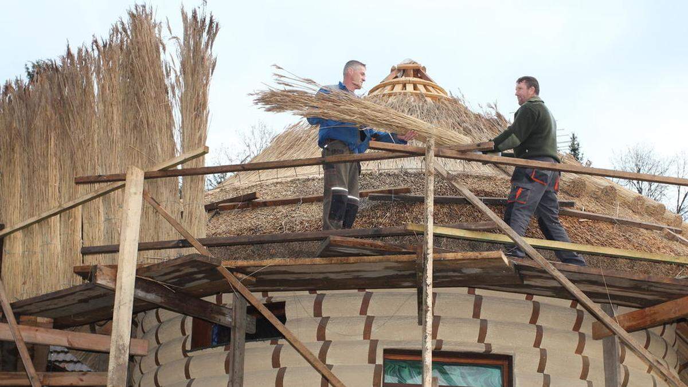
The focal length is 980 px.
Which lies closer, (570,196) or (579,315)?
(579,315)

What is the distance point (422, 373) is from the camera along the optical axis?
20.4 ft

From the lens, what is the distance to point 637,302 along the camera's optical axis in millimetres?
8047

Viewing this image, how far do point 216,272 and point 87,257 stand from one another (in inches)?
70.9

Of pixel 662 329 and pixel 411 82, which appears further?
pixel 411 82

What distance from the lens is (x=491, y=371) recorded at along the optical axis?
8.01 metres

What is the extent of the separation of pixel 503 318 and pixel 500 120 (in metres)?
2.69

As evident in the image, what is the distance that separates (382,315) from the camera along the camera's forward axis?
26.5 feet

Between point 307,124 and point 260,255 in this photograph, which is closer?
point 260,255

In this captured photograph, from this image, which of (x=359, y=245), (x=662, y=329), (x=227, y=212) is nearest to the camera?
(x=359, y=245)

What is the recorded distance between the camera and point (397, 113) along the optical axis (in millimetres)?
7684

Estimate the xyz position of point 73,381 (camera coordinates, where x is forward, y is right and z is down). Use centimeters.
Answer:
(828, -230, 159)

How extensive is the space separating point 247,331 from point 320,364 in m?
1.42

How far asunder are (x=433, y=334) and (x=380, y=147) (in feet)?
5.77

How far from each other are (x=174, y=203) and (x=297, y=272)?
1590mm

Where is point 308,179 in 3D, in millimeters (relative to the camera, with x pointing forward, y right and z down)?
(10375, -374, -146)

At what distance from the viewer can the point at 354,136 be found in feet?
27.5

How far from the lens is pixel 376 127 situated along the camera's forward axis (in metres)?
7.62

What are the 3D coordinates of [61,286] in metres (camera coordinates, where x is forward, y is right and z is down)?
(8.73, -2.53, 0.83)

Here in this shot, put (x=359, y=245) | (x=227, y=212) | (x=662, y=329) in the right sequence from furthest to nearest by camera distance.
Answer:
(x=227, y=212), (x=662, y=329), (x=359, y=245)

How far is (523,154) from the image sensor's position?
813 cm

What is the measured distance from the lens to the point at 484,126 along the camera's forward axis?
10195 mm

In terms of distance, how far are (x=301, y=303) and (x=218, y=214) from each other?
2.36 meters
